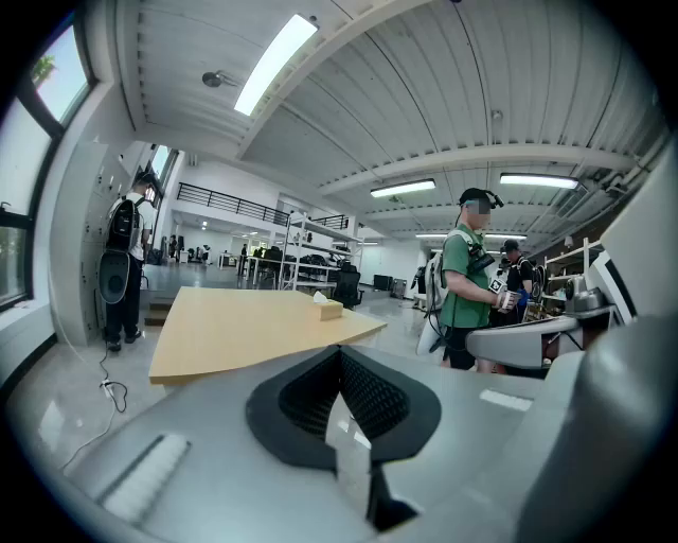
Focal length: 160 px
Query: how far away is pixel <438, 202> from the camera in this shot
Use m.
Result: 3.23 metres
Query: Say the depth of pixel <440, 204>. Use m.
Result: 3.30 metres
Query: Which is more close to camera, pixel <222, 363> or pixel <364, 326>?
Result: Pixel <222, 363>
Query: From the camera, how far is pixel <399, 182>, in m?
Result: 2.81 metres
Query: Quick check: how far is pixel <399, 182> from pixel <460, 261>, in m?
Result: 2.76 metres
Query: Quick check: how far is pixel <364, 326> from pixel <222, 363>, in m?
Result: 0.64 metres
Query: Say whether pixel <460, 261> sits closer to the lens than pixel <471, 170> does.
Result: Yep
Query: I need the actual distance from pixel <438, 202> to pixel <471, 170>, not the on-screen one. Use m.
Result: 1.36 metres
